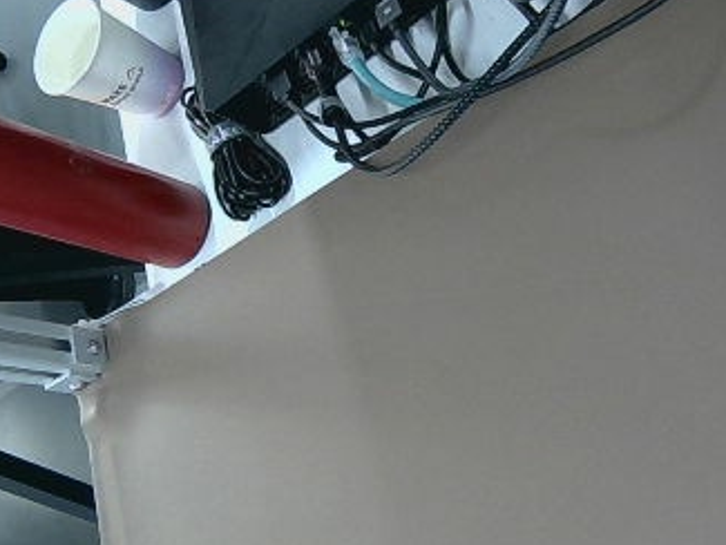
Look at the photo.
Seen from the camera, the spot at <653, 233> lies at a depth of 0.480 m.
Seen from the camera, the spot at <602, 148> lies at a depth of 0.505 m.
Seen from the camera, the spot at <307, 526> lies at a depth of 0.582 m.
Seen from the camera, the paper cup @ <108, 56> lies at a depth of 0.763 m.
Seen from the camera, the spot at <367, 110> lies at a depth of 0.688 m.
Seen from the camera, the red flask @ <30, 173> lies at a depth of 0.667 m.
